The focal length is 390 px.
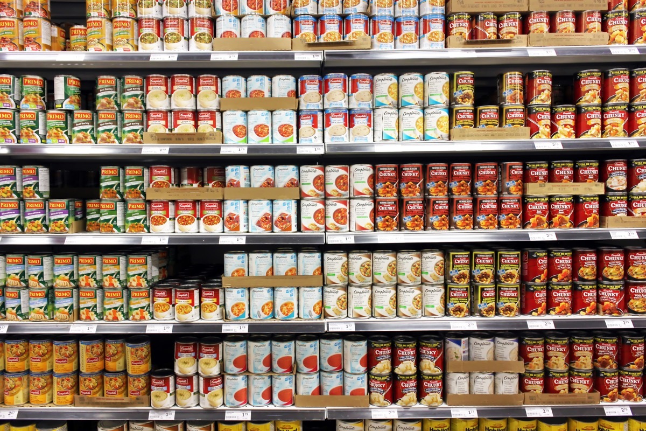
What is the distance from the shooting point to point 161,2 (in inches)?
83.4

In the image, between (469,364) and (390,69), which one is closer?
(469,364)

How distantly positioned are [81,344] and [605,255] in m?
2.83

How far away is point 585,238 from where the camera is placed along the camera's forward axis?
205 cm

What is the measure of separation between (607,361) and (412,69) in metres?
1.97

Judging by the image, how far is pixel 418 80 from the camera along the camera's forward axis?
207cm

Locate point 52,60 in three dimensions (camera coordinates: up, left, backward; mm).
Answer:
(804, 1400, -2031)

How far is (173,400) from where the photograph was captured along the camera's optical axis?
83.0 inches

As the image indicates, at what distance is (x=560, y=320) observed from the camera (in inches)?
81.4

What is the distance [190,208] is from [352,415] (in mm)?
1384

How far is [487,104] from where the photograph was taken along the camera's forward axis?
7.77ft

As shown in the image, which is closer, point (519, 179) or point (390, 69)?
point (519, 179)

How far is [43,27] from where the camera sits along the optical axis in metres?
2.12

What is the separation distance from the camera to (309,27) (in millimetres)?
2092

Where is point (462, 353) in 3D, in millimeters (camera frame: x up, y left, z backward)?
(-732, -743, -2088)

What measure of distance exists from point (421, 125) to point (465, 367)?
50.6 inches

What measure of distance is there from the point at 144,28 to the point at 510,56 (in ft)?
6.36

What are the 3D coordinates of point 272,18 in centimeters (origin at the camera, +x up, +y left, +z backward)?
(105, 27, -209)

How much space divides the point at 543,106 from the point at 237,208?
5.59 ft

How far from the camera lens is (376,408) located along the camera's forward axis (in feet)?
6.80
